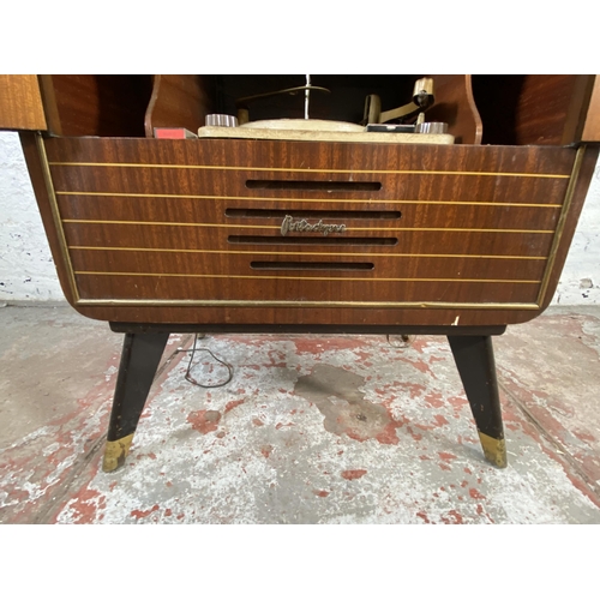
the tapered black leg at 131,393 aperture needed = 5.8 centimetres.
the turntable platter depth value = 64.8 centimetres.
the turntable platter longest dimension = 20.5 centimetres.
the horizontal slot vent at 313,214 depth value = 58.0 centimetres.
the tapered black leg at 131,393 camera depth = 69.7 centimetres.
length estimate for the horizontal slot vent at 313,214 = 26.2 centimetres.
